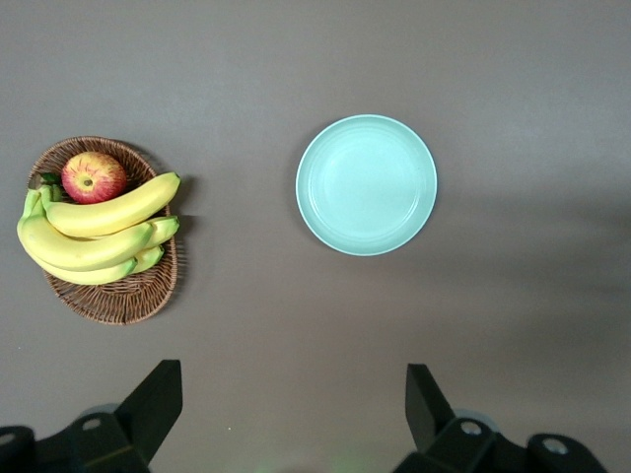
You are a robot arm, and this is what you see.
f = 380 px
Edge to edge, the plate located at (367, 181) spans 0.20 metres.
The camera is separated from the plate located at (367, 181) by 0.55 metres.
